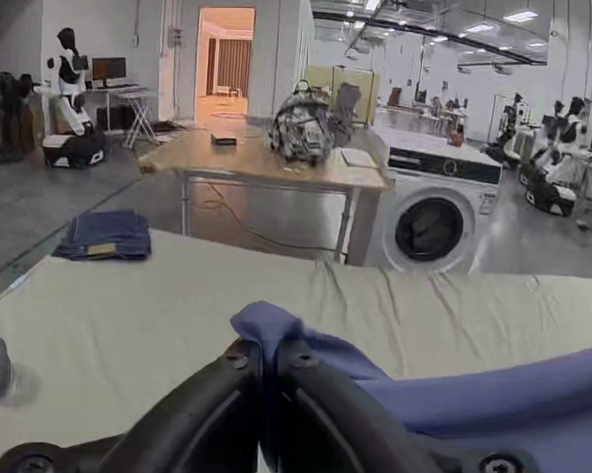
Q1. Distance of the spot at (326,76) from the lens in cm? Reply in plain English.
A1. Approximately 685 cm.

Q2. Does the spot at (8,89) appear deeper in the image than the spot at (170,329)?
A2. Yep.

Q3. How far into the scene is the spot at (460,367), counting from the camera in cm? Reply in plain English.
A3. Roughly 63 cm.

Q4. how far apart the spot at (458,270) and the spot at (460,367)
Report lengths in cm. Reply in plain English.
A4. Around 105 cm.

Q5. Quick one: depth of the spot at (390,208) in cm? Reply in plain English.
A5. Approximately 145 cm.

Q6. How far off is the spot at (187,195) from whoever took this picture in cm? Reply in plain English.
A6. It's roughly 147 cm from the lens.

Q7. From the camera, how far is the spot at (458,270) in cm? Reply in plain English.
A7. Depth: 157 cm.

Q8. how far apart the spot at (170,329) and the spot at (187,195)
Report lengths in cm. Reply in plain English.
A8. Around 96 cm, point to point.

